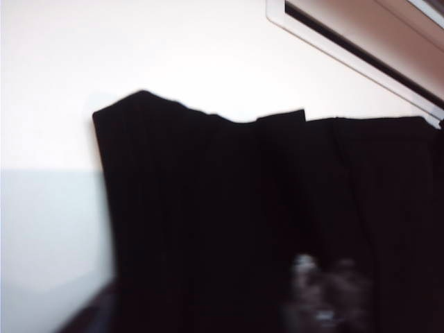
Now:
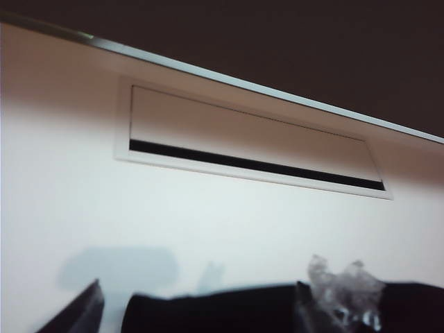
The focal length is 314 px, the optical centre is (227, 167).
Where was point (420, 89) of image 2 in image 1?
out of view
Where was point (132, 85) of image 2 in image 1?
out of view
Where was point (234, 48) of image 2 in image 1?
out of view
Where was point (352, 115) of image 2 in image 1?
out of view
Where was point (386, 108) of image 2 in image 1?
out of view
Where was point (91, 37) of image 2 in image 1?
out of view
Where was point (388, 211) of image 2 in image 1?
out of view
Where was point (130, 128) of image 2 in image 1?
out of view
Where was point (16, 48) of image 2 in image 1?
out of view
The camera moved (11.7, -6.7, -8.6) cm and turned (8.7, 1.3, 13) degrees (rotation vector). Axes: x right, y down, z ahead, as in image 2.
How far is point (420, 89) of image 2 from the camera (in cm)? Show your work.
Same point in image 1: out of view, so can't triangulate
Estimated depth: about 47.9 cm
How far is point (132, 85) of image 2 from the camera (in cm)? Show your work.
Same point in image 1: out of view, so can't triangulate
Estimated depth: about 36.1 cm
